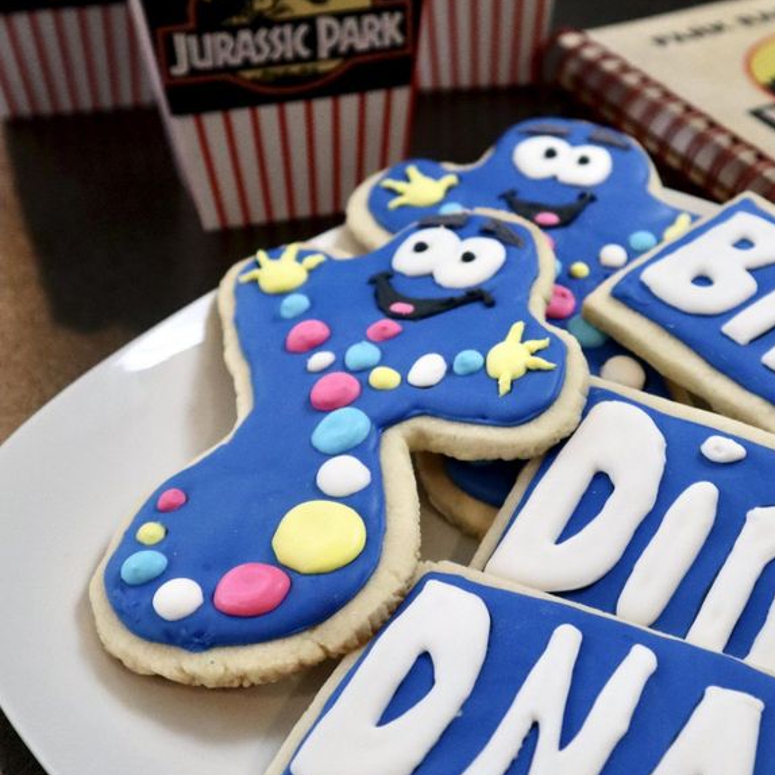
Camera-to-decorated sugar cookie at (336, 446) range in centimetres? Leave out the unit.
39.2
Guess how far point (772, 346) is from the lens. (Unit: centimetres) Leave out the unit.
43.1
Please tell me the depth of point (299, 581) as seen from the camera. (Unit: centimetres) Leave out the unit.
37.0
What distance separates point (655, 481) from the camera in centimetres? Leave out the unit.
39.3
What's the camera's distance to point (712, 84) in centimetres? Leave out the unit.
54.5
